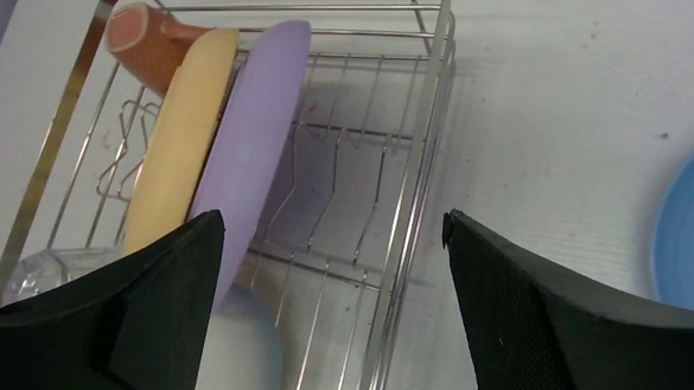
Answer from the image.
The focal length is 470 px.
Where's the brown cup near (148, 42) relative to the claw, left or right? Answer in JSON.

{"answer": "left"}

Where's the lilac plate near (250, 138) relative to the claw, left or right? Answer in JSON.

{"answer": "left"}

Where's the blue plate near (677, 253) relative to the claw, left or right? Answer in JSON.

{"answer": "right"}

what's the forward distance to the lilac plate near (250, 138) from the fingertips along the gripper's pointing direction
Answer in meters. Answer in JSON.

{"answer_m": 0.062}

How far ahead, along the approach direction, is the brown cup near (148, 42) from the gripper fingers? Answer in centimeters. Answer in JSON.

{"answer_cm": 21.2}

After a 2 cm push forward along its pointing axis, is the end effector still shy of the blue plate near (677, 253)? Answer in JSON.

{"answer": true}

